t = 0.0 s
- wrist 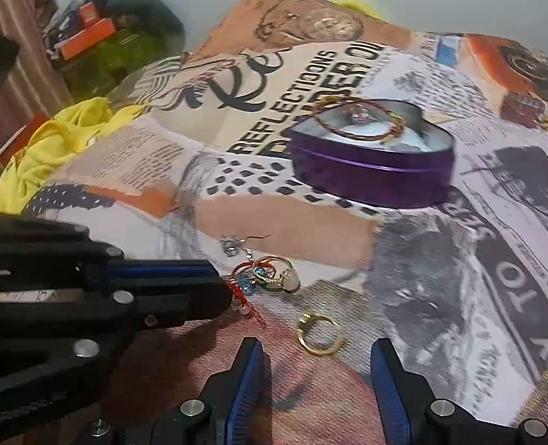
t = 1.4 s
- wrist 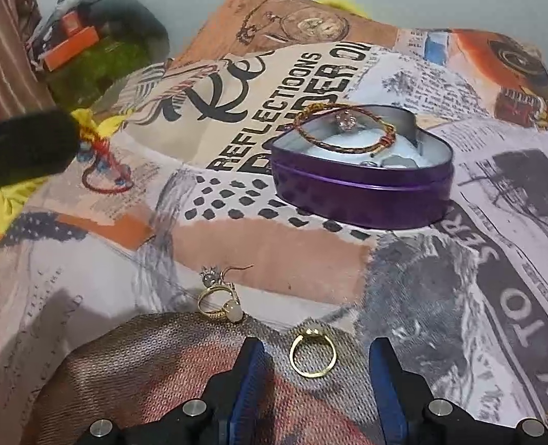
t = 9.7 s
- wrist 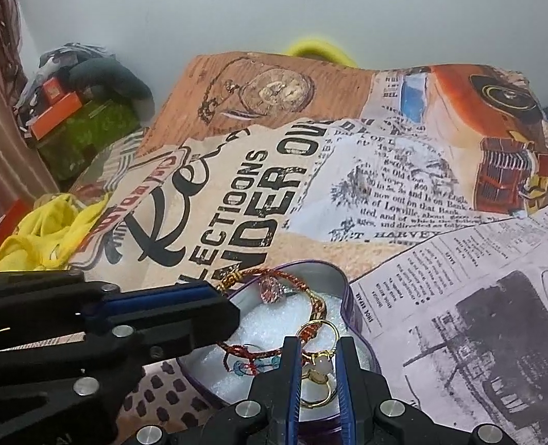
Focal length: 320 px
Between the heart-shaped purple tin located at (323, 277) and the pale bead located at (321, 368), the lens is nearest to the pale bead.
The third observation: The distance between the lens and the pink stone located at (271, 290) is 7.0 in.
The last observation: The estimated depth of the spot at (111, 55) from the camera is 54.8 in.
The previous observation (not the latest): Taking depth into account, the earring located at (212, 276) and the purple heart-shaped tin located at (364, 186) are 3.4 in apart.
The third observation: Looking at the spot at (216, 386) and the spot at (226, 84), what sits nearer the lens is the spot at (216, 386).
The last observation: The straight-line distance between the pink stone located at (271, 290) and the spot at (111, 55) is 70.5 in.
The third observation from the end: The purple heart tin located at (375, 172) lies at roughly 6.3 in from the camera.
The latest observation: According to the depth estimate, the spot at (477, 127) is 16.2 in from the camera.
